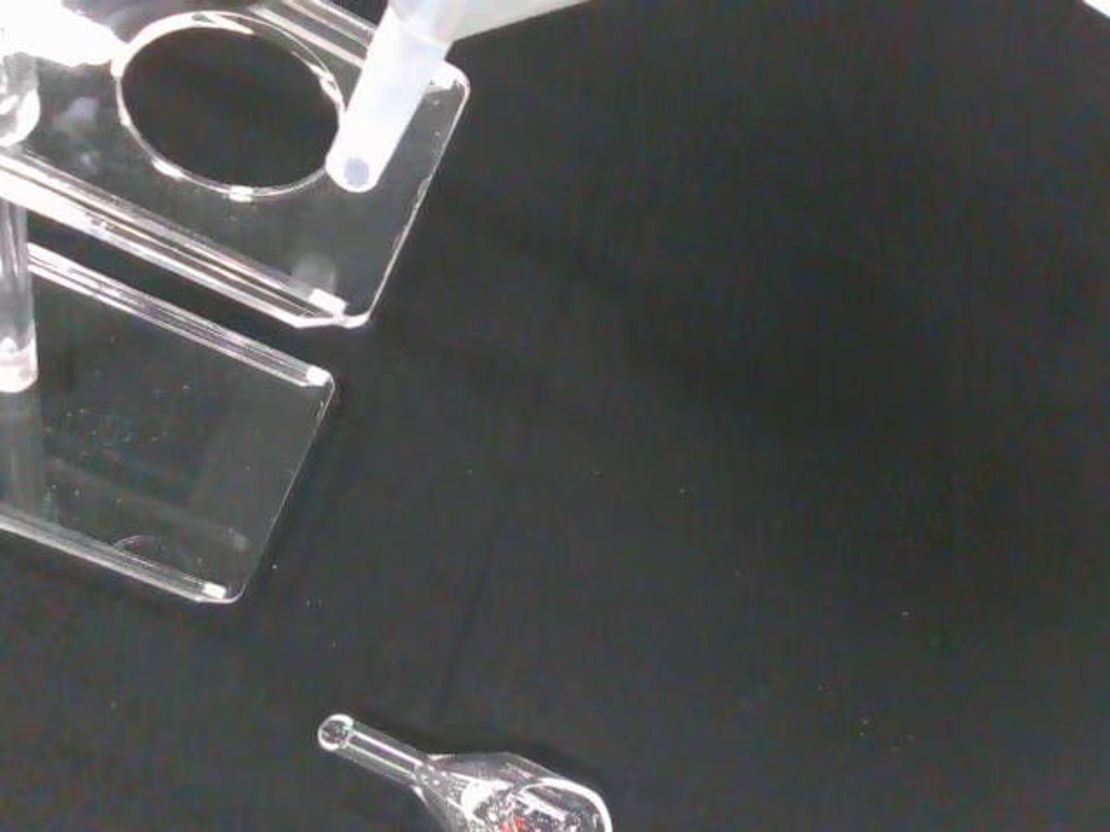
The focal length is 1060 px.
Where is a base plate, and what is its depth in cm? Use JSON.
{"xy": [156, 442], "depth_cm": 37.5}
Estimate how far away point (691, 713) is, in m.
0.41
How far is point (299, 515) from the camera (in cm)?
38.4
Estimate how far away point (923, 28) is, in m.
0.66
